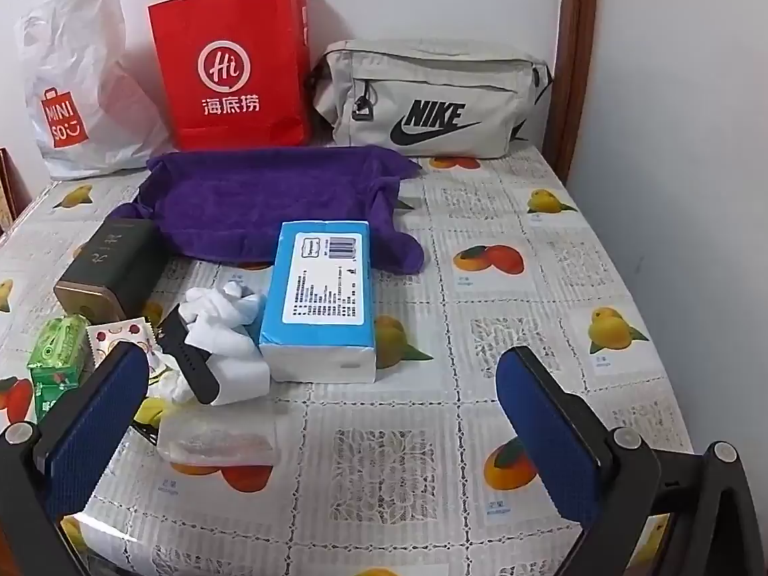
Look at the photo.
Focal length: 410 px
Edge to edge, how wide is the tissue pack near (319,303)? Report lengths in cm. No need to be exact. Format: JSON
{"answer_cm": 9}
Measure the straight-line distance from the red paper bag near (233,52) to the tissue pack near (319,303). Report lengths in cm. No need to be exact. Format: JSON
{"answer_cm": 43}
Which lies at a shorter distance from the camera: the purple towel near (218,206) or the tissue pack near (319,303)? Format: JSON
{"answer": "tissue pack"}
